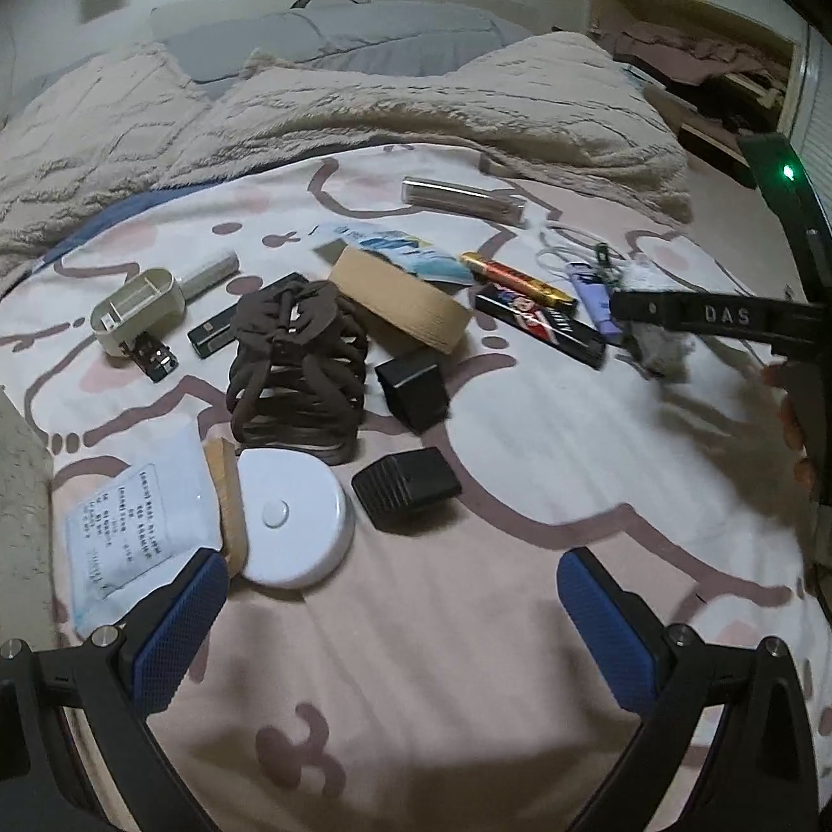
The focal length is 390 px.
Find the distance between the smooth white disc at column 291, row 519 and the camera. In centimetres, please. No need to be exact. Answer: 14
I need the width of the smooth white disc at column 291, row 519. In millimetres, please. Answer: 41
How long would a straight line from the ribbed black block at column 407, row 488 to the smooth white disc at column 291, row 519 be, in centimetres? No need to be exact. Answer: 4
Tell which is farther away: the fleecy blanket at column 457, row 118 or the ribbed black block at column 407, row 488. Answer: fleecy blanket
